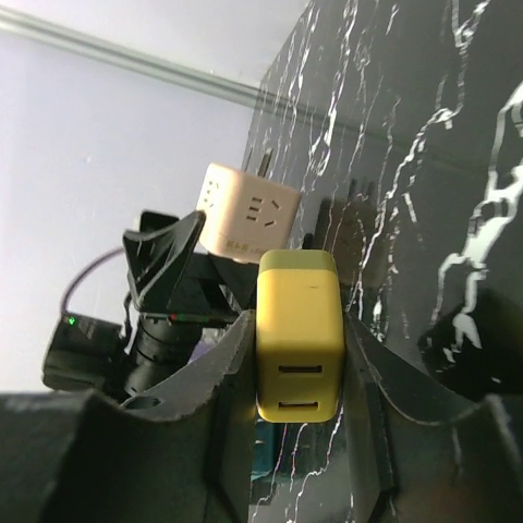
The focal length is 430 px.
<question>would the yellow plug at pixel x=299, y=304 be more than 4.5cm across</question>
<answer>No.</answer>
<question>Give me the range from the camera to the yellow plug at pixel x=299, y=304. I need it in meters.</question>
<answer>Roughly 0.128m from the viewpoint.</answer>
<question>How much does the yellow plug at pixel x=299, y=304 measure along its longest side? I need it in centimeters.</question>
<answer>About 5.6cm, I think.</answer>
